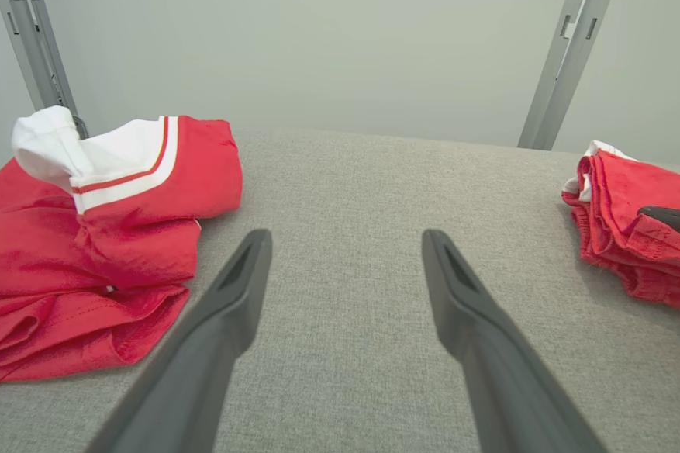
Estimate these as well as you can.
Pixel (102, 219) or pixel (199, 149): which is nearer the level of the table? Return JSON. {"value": "pixel (199, 149)"}
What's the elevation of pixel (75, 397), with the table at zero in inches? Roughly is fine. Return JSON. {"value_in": 0}
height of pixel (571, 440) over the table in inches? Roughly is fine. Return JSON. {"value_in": 6}
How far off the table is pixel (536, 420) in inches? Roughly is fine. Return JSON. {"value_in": 6}
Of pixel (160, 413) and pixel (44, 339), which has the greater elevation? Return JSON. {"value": "pixel (160, 413)"}
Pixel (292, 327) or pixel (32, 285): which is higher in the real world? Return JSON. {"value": "pixel (32, 285)"}
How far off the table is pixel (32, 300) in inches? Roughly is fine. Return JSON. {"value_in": 1}
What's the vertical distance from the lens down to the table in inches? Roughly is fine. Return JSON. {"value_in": 8}
